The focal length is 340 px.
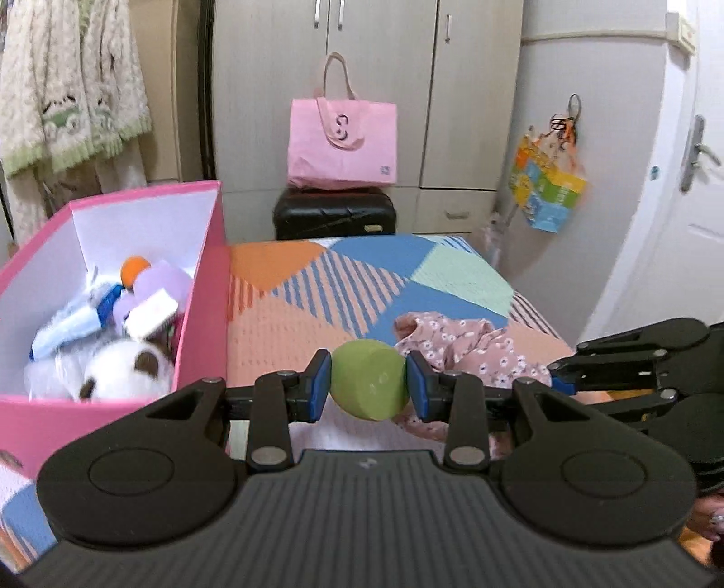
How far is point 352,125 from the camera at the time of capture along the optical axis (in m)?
0.917

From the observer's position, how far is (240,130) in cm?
93.2

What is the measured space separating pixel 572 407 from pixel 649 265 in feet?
3.212

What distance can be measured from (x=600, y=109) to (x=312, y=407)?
100.1cm

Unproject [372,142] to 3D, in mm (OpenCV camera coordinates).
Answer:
(21, -399, 933)

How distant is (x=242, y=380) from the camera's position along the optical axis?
0.255 metres

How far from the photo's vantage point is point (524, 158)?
0.931 meters

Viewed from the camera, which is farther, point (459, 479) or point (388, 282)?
point (388, 282)

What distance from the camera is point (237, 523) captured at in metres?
0.039

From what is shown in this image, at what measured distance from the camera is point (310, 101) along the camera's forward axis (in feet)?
2.921

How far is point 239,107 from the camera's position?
0.891 meters

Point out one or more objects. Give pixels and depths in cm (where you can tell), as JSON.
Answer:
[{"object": "floral cloth", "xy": [470, 351]}, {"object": "green foam ball", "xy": [367, 379], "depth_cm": 14.7}, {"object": "pink box", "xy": [206, 290]}, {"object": "patchwork cover", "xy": [362, 281], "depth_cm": 39.0}, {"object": "black suitcase", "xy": [335, 213], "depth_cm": 92.7}, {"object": "pink tote bag", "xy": [341, 136], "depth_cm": 91.7}]

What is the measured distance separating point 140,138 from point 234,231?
520mm

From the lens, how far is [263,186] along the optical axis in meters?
1.049

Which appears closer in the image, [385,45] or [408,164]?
[385,45]

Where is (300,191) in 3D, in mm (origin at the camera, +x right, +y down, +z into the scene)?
(-198, -269, 999)

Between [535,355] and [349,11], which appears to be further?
[349,11]

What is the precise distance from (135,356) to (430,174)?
114.2cm
